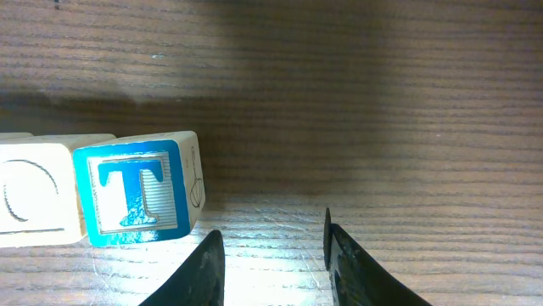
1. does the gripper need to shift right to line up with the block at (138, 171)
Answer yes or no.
No.
